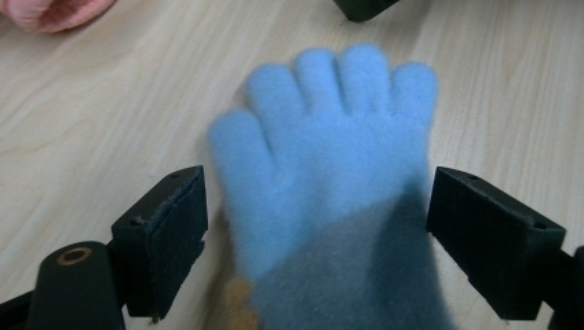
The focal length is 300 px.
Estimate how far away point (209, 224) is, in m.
0.109
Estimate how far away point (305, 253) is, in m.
0.091
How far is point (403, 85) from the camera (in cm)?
12.6
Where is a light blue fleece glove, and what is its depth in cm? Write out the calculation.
Location: (331, 171)
Edges: (225, 200), (427, 185)
Size in pixels = √((427 − 225)² + (200 − 185)²) = 203 px
Physical size ≈ 6.9 cm
Distance from the camera = focal length × physical size / size in pixels = 300 × 6.9 / 203 = 10.2 cm
